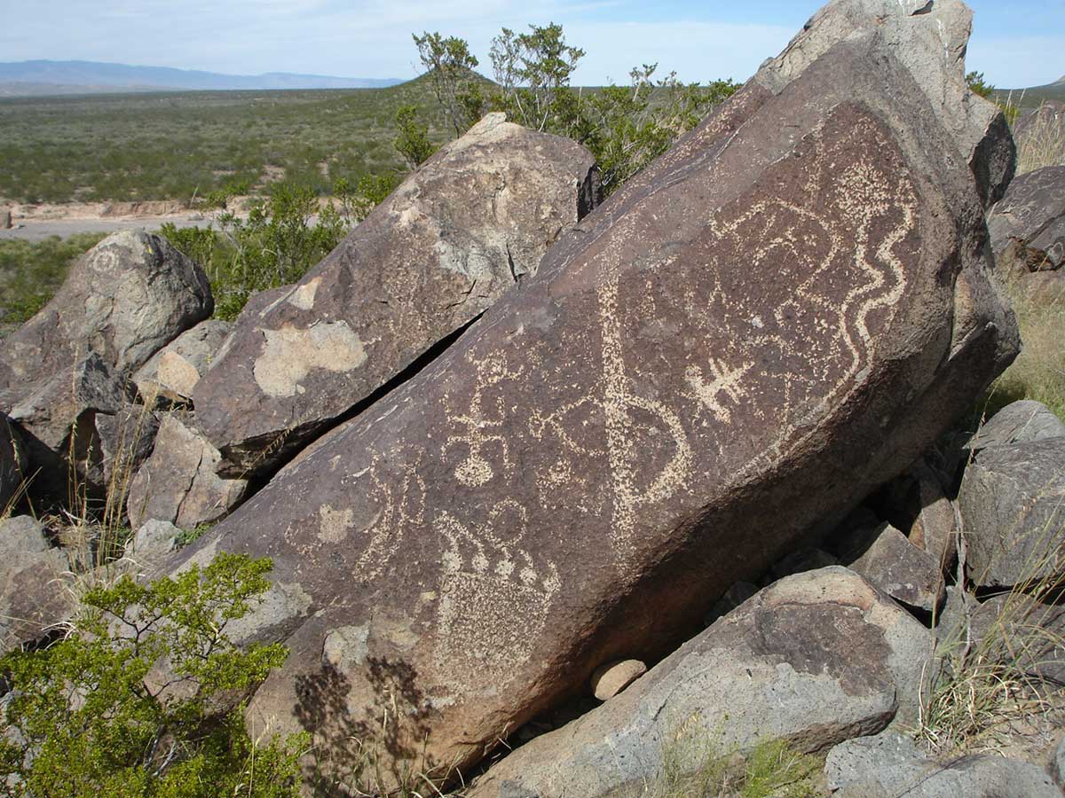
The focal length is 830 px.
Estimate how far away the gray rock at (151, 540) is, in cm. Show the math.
Opposite edges: (132, 537), (179, 537)
Actual span ≈ 25.0 cm
Span in pixels = 179 - 132 = 47 px
Distance = focal length · actual span / span in pixels = 830 · 25.0 / 47 = 441.5 cm
